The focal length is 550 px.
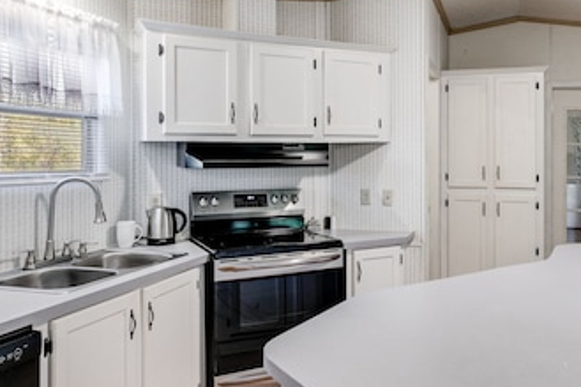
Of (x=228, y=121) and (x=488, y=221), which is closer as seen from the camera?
(x=228, y=121)

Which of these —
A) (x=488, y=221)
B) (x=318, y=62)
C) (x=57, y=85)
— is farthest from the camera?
(x=488, y=221)

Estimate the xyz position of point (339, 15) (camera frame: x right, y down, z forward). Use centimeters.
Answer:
(36, -127, 381)

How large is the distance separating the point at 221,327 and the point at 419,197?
152 centimetres

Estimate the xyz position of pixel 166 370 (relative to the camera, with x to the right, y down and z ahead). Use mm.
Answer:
(-566, 820, 2713)

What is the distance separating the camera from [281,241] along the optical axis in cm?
333

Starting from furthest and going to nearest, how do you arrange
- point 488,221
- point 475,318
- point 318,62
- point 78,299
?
point 488,221 > point 318,62 > point 78,299 > point 475,318

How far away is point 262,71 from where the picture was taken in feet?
10.8

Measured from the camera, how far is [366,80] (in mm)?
3524

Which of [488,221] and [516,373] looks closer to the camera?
[516,373]

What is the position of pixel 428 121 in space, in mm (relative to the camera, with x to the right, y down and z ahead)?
(1027, -540, 3973)

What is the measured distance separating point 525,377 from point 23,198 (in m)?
2.38

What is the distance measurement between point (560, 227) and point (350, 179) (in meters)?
2.24

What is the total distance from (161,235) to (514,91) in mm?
2796

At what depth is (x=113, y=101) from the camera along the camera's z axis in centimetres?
317

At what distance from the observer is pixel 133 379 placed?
248 cm

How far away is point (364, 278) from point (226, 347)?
0.88m

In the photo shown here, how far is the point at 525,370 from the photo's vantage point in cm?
118

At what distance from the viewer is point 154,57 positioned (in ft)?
10.2

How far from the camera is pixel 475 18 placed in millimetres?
4642

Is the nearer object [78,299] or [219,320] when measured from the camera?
[78,299]

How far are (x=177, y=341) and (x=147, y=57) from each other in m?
1.53

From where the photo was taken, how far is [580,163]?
468 centimetres
